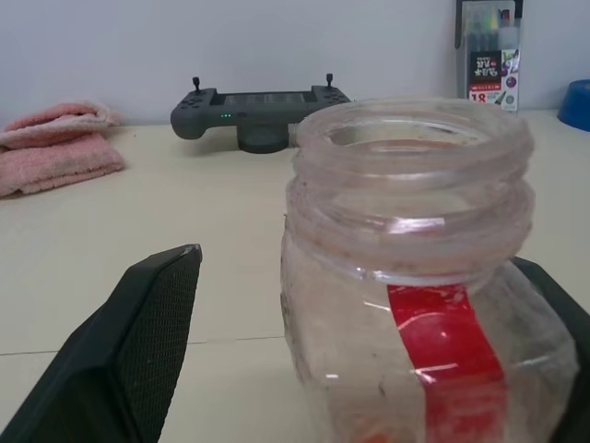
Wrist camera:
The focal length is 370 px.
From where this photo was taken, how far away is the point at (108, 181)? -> roughly 39.1cm
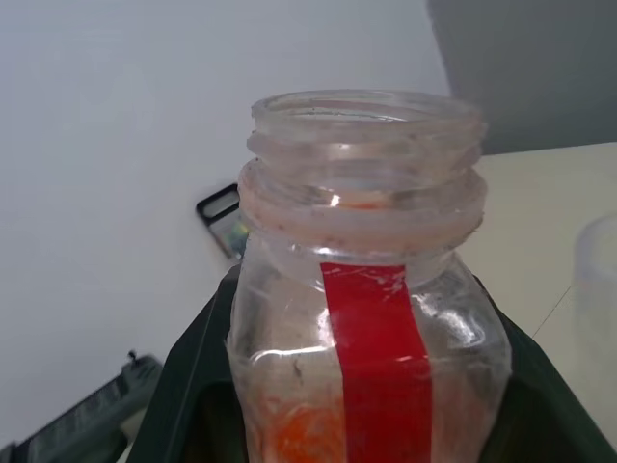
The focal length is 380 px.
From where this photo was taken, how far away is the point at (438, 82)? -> roughly 85.3cm
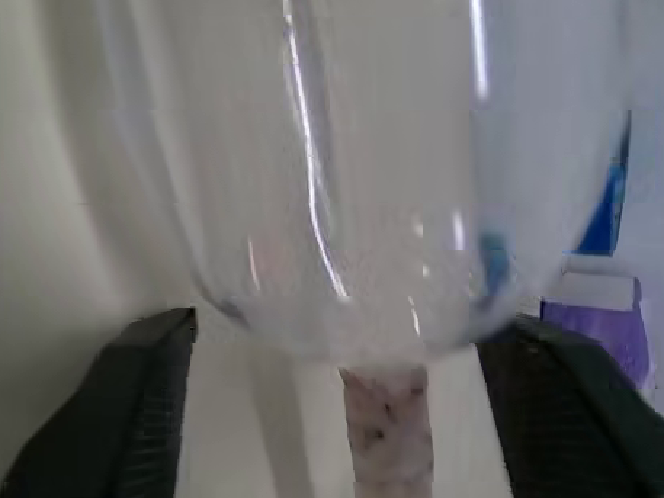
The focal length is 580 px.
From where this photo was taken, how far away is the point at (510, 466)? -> roughly 8.4cm
